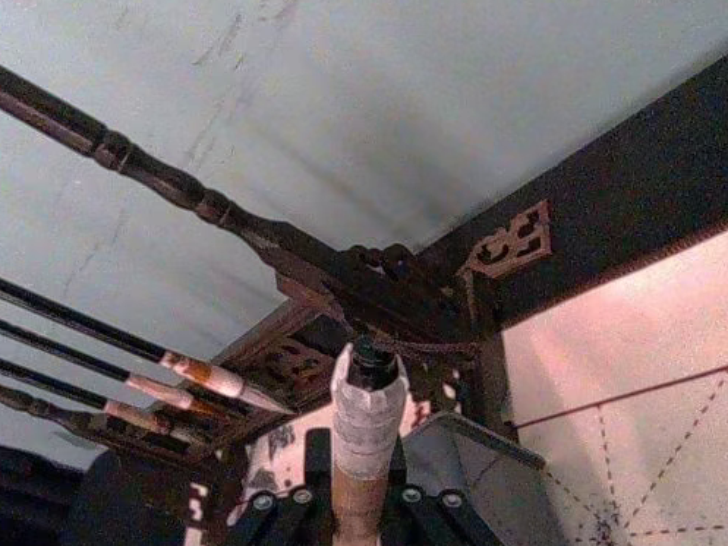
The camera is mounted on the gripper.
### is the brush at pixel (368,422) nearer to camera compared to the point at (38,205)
yep

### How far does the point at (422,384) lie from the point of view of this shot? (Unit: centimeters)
approximately 25.0 cm

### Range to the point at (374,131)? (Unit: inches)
approximately 12.8 in

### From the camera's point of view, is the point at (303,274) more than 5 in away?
yep

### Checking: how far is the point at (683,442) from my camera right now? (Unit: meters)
approximately 0.207 m

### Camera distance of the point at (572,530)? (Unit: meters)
approximately 0.224 m

